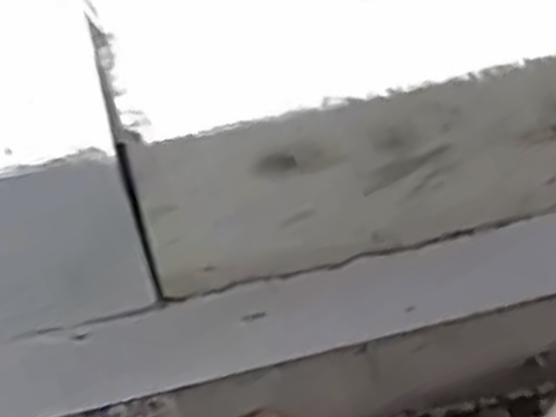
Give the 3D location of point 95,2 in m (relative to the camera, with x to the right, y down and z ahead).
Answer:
(-0.085, -0.095, 0.455)

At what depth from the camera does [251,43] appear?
448mm

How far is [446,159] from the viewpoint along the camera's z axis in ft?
1.712

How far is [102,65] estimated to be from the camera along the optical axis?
444 millimetres

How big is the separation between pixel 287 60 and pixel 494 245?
789mm

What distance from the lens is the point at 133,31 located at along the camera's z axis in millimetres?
449

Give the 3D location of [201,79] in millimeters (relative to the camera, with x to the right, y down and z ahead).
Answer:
(-34, -58, 438)

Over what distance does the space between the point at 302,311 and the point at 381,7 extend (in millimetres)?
402

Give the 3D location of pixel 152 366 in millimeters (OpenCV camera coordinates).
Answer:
(-107, 134, 809)

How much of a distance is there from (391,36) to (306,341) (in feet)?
1.369

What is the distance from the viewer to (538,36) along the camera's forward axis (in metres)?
0.453

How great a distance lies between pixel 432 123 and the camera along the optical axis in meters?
0.478

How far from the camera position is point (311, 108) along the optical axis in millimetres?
434

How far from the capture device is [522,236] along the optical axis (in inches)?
45.89

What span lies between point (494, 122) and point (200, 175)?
15.1 cm

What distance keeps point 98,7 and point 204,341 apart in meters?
0.410

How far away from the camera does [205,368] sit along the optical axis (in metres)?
0.821

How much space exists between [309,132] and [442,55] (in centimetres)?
7.0
